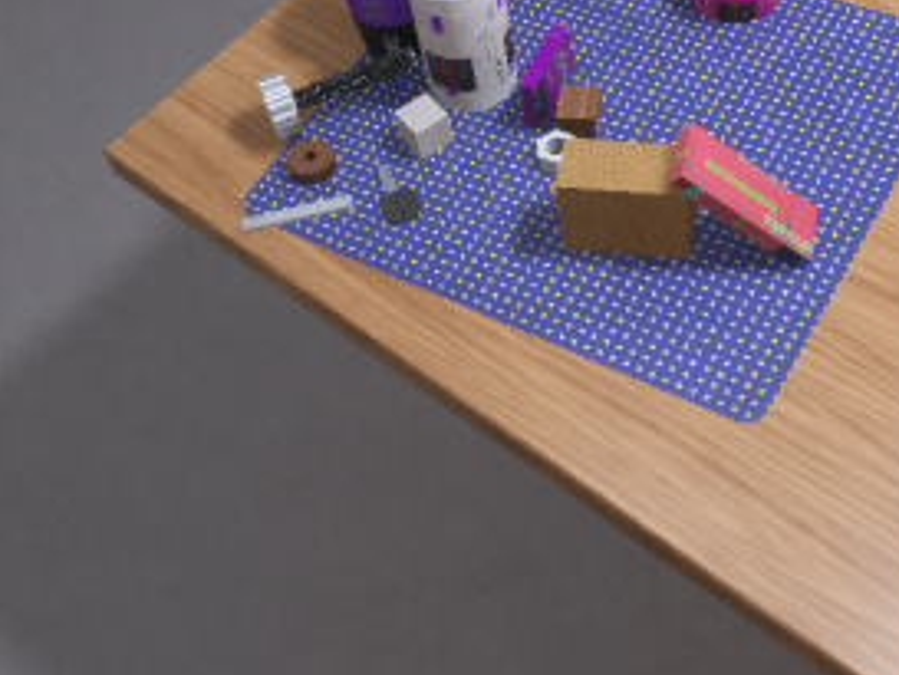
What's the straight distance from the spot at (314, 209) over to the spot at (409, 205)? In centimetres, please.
7
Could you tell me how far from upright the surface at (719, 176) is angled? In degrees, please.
46
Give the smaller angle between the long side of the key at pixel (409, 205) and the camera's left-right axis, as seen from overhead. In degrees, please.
71
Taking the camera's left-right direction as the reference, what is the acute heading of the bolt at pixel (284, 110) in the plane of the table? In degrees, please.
20
